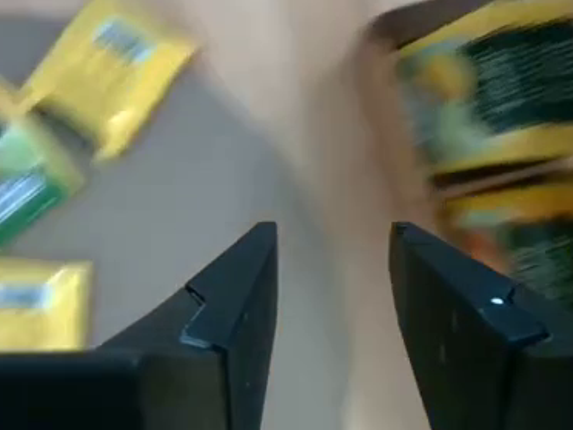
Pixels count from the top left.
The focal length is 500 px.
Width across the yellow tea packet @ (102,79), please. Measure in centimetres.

Somewhere near 6.5 cm.

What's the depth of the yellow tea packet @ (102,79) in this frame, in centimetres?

26.7 cm or so.

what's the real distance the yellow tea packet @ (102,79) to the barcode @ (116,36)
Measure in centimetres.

approx 2.5 cm

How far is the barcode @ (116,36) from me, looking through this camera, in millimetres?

Around 272 mm.

